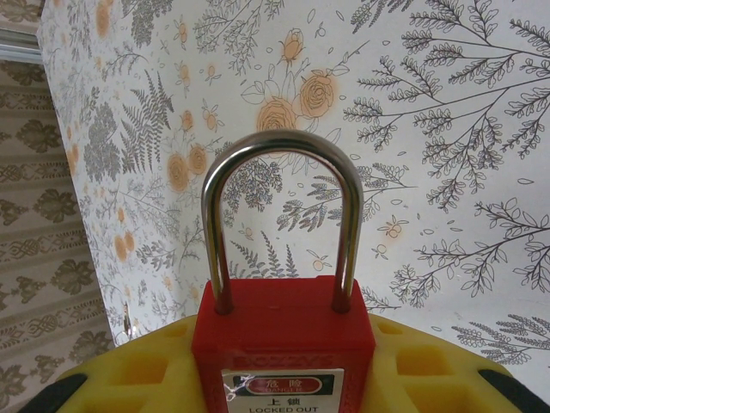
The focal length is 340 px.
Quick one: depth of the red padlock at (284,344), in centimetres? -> 7.0 cm
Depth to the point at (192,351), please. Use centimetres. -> 7.1 cm
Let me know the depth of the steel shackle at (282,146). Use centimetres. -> 6.4 cm
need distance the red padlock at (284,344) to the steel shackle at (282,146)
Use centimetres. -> 4.1 cm
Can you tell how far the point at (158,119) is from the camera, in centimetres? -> 35.9 cm
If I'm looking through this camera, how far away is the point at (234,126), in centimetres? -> 27.7 cm
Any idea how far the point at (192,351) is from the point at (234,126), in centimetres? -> 22.8 cm
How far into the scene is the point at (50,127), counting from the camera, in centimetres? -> 66.9 cm
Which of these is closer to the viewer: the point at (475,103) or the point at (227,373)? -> the point at (227,373)
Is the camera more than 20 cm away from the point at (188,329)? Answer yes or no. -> no
